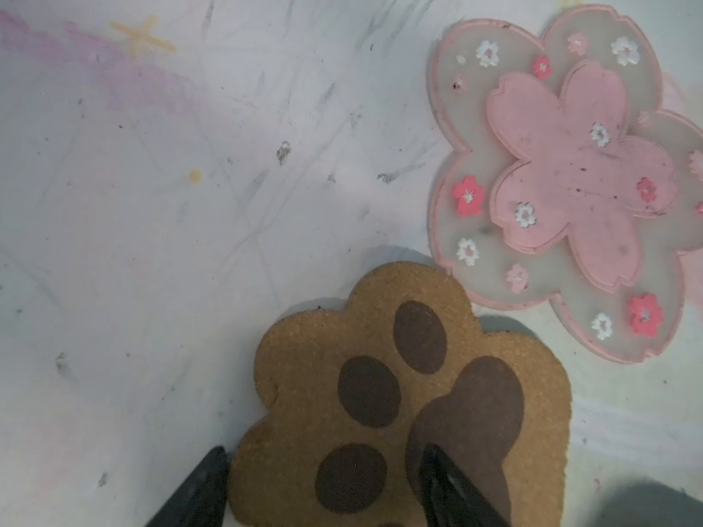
1. What is the true 3D distance from the brown paw coaster at (369, 388) to the pink flower coaster at (574, 182)? (Unit: inches)
4.9
2. Which object has the greater depth, the brown paw coaster at (369, 388) or the surface at (665, 492)?
surface at (665, 492)
3. What's the straight distance from the surface at (566, 390) over to the surface at (661, 276)? (Unit: inches)
2.9
4. Is it the case that the surface at (91, 232) lies farther from the camera than the pink flower coaster at (574, 182)? (yes/no)
No
5. The surface at (91, 232) from the surface at (665, 492), distance? (Unit: inches)
9.6
